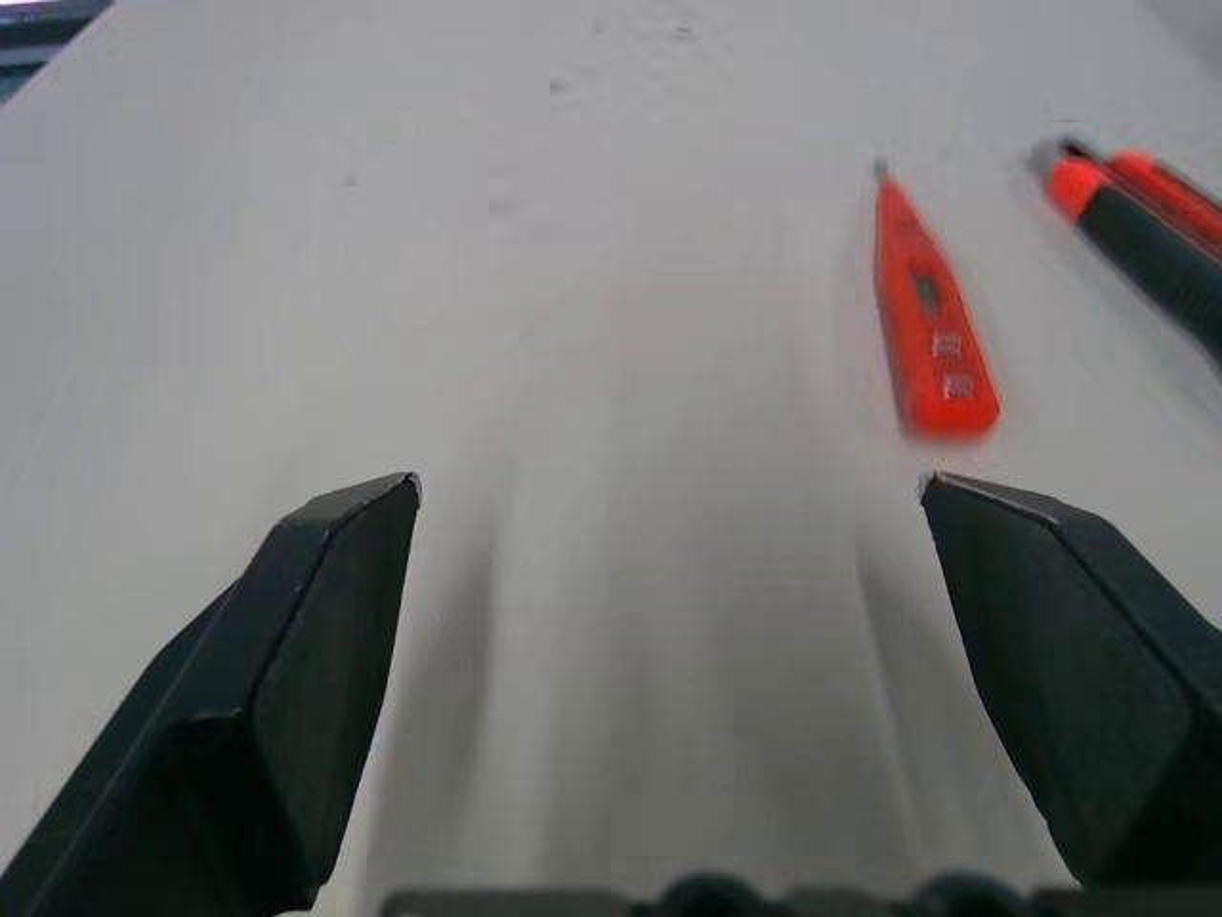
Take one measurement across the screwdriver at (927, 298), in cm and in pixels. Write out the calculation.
Physical size ≈ 1.7 cm
Edges: (883, 313), (957, 288)
Size in the image = √((957 - 883)² + (313 - 288)²) = 78 px
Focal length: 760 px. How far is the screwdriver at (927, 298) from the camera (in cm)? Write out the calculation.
Depth = focal length · physical size / size in the image = 760 · 1.7 / 78 = 16.6 cm
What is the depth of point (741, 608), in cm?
13.9
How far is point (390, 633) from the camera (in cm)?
8.9
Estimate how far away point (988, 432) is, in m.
0.16
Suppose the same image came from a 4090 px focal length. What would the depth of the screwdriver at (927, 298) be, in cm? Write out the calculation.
Depth = focal length · physical size / size in the image = 4090 · 1.7 / 78 = 89.1 cm
